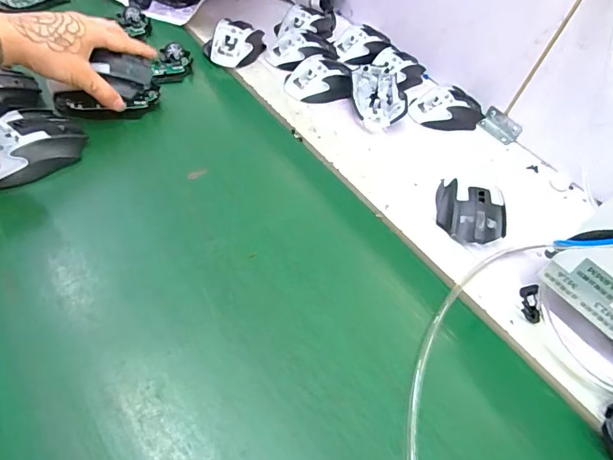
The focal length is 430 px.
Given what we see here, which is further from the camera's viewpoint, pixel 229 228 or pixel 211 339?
pixel 229 228

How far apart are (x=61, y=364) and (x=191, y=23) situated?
53.9 centimetres

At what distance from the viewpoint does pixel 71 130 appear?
45.8 cm

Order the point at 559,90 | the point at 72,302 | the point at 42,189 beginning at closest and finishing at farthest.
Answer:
the point at 72,302 → the point at 42,189 → the point at 559,90

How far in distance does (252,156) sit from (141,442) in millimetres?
316

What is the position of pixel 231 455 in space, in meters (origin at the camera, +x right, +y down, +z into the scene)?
(-0.054, 0.162, 0.309)

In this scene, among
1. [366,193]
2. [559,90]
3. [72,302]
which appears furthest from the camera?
[559,90]

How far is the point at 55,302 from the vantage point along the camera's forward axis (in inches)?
13.87

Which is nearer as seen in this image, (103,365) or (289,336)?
(103,365)

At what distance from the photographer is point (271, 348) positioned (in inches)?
14.39

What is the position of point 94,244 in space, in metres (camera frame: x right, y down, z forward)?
(-0.195, 0.013, 0.395)

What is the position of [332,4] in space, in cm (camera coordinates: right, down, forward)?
(4.9, -41.6, 79.1)

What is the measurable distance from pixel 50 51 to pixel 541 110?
1.973ft

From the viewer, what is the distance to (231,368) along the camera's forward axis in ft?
1.149

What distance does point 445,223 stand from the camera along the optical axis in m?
0.484

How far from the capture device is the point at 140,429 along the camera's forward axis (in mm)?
307

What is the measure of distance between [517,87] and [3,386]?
671 millimetres

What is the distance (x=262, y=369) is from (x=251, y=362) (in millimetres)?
11

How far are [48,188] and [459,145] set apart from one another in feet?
1.694

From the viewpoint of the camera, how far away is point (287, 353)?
366mm

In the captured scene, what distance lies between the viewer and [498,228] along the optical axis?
1.540 ft

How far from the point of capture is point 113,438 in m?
0.300

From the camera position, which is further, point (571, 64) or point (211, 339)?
point (571, 64)
